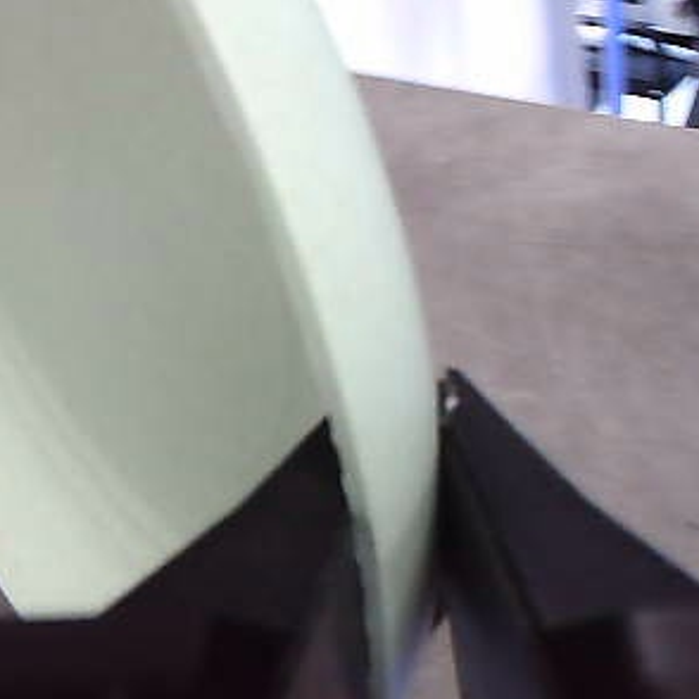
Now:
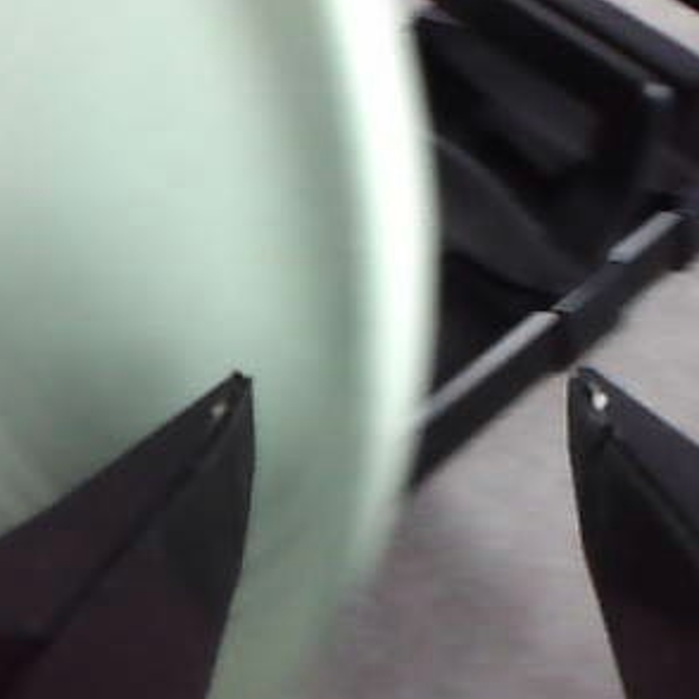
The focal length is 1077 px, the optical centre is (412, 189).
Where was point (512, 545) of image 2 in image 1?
out of view
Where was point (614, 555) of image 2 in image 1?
on the gripper
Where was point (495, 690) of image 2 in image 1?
out of view
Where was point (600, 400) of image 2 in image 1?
on the gripper
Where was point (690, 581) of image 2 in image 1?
on the gripper
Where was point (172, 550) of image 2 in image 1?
on the gripper
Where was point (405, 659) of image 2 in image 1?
out of view
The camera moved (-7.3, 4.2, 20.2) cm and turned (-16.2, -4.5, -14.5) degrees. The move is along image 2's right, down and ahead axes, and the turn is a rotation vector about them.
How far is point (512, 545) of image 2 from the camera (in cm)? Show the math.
Match in image 1: out of view, so can't triangulate
Depth by eye ≈ 24.5 cm
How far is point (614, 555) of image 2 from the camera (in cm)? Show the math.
Match in image 1: it moves with the camera, so can't triangulate
Depth by eye ≈ 11.2 cm
